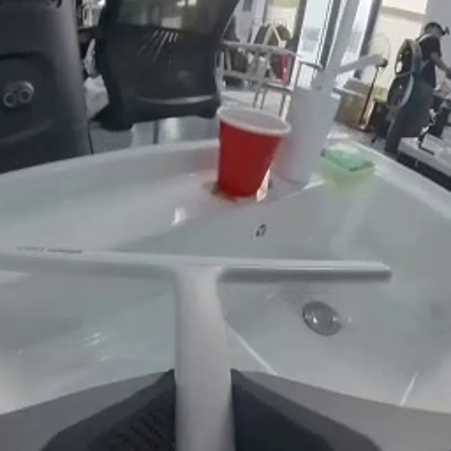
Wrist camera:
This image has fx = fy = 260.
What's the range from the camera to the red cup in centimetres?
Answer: 22.5 centimeters.
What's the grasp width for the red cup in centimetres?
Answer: 5.4 centimeters.
